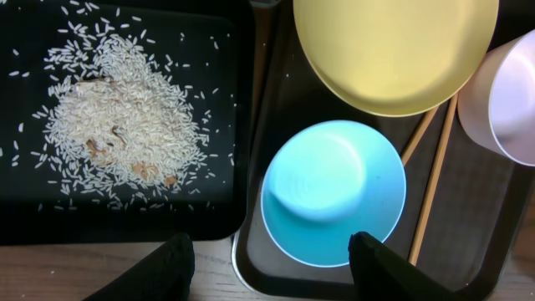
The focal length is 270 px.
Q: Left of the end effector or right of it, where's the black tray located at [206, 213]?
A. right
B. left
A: B.
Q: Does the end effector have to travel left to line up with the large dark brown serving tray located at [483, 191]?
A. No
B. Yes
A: A.
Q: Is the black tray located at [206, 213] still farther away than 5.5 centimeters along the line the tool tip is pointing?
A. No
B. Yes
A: B.
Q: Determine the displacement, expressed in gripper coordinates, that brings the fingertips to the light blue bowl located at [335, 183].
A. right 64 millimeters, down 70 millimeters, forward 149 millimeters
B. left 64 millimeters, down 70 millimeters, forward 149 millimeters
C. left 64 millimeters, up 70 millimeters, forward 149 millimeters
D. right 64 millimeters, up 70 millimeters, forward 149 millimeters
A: A.
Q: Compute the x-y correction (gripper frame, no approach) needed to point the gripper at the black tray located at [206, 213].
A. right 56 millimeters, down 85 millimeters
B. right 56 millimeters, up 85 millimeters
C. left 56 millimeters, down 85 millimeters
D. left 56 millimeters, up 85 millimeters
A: C.
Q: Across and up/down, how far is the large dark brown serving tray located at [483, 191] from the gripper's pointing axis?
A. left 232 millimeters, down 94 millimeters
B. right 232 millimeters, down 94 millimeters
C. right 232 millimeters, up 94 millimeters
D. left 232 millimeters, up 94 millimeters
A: B.
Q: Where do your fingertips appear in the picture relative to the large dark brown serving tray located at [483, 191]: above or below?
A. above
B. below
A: B.
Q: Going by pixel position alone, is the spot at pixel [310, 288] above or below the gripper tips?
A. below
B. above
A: A.
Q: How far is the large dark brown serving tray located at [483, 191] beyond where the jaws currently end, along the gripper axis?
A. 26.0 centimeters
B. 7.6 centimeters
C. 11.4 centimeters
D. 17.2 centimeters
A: D.
